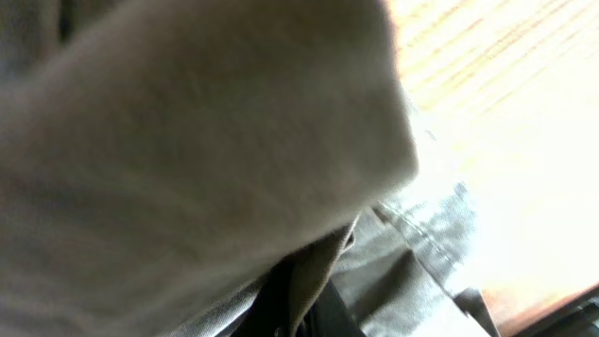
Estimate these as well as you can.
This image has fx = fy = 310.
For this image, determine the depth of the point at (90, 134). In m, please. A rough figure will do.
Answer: 0.07 metres
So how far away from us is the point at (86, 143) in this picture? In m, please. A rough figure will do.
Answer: 0.07 metres
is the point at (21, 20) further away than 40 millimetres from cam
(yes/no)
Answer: Yes
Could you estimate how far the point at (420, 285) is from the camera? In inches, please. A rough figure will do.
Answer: 6 inches
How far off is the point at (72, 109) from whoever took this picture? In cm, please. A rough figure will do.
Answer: 7 centimetres
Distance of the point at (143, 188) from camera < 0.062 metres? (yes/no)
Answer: No
